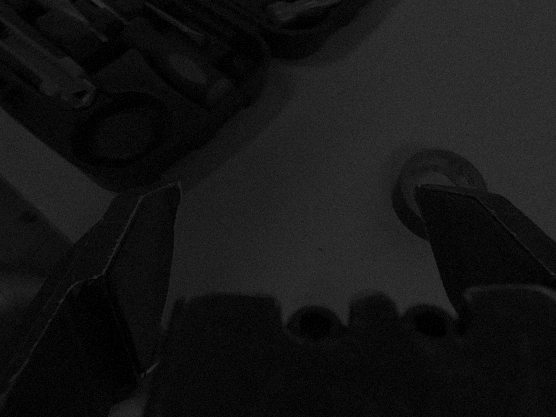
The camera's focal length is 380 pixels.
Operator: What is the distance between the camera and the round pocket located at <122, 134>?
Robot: 23.2 cm.
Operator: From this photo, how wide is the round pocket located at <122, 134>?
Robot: 5.9 cm.
